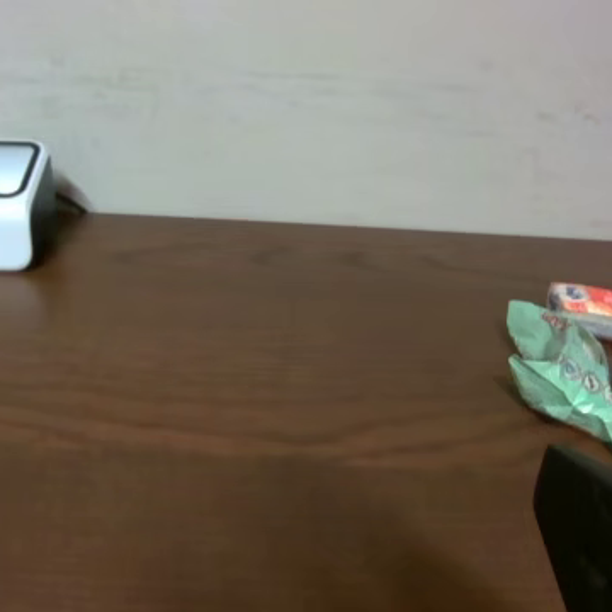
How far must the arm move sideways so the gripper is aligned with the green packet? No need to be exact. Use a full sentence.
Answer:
I need to move sideways to line up with the green packet, and the move is 21 centimetres right.
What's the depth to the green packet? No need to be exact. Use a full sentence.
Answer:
The distance from the camera to the green packet is 36 centimetres.
